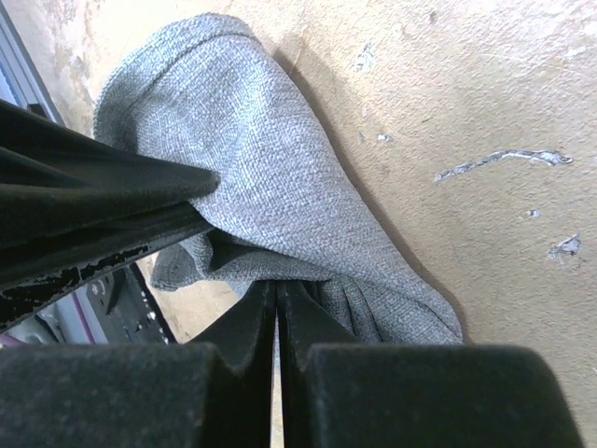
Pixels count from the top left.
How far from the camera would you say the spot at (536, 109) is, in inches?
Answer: Maybe 3.5 in.
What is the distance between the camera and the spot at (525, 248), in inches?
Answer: The spot at (525, 248) sits about 3.8 in away.
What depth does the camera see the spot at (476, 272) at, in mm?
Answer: That's 108 mm.
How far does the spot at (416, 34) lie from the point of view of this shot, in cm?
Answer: 10.4 cm, roughly.
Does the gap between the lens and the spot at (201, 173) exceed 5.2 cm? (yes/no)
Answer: Yes.
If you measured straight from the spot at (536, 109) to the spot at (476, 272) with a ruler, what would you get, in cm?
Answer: I'd say 4.2 cm.
